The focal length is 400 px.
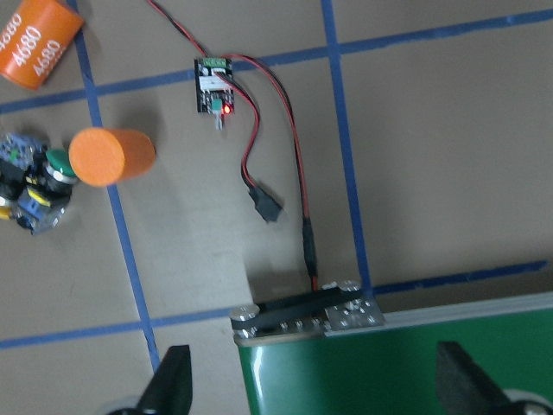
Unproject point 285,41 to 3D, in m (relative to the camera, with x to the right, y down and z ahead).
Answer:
(0.006, -0.159, 0.379)

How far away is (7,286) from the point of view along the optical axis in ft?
1.411

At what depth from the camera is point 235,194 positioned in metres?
0.405

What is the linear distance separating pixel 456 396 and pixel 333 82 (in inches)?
12.41

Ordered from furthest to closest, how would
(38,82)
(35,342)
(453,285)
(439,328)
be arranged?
(35,342) > (453,285) > (38,82) > (439,328)

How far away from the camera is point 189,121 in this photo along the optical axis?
0.395 metres

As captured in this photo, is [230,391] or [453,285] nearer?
[453,285]

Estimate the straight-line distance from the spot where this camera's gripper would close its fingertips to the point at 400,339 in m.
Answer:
0.216

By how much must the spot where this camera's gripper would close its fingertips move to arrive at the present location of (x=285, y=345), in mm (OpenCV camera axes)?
(-7, 62, 191)

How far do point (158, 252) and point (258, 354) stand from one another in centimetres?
15.0

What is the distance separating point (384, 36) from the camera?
1.237 ft

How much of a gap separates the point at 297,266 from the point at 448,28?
27.1cm

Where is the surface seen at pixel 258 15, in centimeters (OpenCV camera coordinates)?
(-1.9, -18.2, 37.6)

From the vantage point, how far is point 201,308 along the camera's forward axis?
42.6cm

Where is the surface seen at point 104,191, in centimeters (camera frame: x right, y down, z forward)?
(-18.0, -1.8, 41.2)

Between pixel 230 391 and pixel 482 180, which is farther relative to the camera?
pixel 230 391

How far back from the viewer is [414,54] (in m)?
0.379

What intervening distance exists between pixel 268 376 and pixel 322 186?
0.608ft

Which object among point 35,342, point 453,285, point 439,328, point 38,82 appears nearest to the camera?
point 439,328

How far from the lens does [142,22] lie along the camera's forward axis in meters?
0.381

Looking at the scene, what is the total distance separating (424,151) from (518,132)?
0.299ft

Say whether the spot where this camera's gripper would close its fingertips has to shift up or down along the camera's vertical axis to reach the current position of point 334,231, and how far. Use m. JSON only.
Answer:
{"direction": "up", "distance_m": 0.035}

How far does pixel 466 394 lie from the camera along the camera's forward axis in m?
0.120

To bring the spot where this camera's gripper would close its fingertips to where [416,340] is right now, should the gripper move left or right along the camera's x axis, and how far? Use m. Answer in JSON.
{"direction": "right", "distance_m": 0.106}

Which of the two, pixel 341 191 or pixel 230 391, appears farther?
pixel 230 391

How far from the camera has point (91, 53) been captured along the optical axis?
0.388 m

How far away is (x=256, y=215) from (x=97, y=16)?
24.4 cm
